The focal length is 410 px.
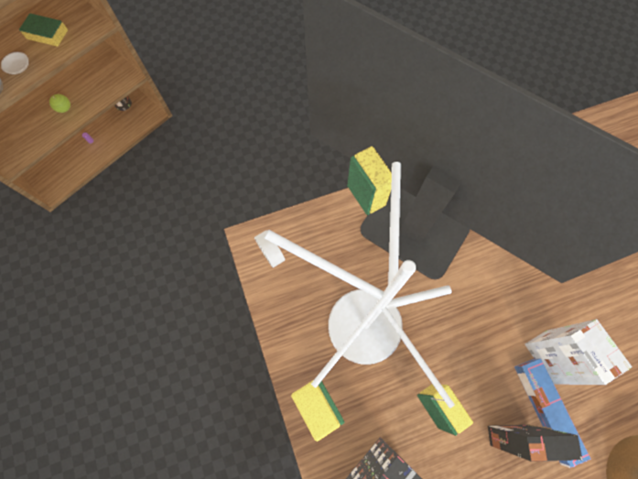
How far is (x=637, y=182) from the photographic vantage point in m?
0.48

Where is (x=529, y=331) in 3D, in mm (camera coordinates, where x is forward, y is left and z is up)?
(879, -460, -200)

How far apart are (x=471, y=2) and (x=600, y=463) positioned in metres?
2.10

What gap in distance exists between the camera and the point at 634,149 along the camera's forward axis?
1.479 feet

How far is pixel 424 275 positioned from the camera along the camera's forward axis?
92.1 centimetres

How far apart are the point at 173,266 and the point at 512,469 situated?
4.351ft

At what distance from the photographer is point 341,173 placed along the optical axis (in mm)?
1773

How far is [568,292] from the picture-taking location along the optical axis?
0.91m

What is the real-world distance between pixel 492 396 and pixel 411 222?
39.8 centimetres

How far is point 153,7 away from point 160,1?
0.170 ft

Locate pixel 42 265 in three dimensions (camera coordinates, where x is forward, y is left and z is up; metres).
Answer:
(1.657, 1.079, -0.101)

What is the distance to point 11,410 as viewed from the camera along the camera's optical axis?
1.48 metres

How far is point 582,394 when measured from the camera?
83.6 centimetres

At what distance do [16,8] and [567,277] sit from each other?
5.896ft

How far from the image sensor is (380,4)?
81.92 inches

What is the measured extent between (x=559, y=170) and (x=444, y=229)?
416mm

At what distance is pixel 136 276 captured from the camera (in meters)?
1.64

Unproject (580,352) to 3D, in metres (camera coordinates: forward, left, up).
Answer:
(0.699, -0.457, -0.196)
